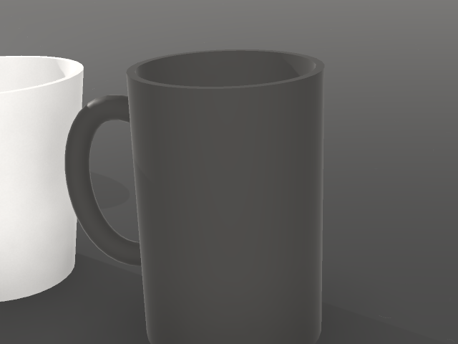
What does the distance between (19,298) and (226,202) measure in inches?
5.04

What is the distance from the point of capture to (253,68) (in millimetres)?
287

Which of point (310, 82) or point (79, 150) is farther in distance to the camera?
point (79, 150)

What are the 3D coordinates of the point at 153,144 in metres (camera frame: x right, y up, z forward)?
(-0.025, 0.009, 0.241)

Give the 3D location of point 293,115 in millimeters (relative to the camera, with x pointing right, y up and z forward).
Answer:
(21, 18, 235)

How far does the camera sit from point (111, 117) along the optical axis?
277 millimetres

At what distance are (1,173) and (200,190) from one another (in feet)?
0.314

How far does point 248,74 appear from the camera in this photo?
28.9 centimetres

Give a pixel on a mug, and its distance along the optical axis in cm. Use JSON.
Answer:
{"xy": [217, 193], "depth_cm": 23.6}

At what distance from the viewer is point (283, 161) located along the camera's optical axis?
23.7 cm

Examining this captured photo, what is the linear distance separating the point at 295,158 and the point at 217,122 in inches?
1.20

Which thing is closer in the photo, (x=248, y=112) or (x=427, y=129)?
(x=248, y=112)

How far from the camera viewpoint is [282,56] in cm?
27.9

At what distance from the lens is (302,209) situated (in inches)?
9.80

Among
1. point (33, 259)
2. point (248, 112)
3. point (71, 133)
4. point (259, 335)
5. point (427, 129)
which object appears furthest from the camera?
point (427, 129)

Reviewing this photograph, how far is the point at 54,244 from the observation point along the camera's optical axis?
31.7 cm

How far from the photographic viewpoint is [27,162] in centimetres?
29.2

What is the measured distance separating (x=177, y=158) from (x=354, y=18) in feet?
3.025
